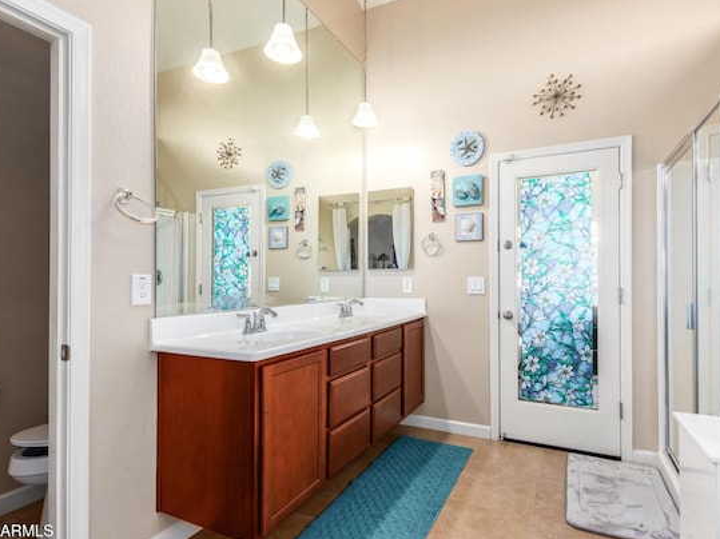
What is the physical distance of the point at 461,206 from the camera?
280 cm

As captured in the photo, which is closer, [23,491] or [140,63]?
[140,63]

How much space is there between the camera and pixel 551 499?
6.43ft

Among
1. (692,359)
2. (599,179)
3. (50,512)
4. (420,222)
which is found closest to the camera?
(50,512)

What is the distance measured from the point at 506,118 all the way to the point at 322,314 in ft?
6.33

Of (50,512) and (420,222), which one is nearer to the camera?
(50,512)

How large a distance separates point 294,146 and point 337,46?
1026 millimetres

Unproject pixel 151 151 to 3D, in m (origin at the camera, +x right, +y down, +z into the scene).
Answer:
(-0.87, -0.50, 1.68)

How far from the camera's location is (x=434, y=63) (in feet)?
9.75

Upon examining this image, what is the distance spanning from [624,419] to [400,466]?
1.45 meters

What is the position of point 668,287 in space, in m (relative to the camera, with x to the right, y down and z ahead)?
(1.87, 0.11, 2.19)

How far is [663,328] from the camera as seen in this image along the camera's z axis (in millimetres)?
2208

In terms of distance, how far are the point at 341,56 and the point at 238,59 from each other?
1.14 m

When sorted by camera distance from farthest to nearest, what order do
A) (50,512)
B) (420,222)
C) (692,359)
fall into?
(420,222) > (692,359) > (50,512)

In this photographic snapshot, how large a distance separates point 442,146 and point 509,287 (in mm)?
1183

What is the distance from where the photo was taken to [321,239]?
2850 mm

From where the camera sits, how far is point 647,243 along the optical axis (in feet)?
7.48

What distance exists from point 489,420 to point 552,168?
6.01ft

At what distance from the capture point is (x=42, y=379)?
2.32 m

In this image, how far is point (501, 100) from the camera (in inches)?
107

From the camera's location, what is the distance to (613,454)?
2.34m

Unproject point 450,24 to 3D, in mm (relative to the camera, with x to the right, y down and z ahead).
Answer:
(707, -1885, 2917)
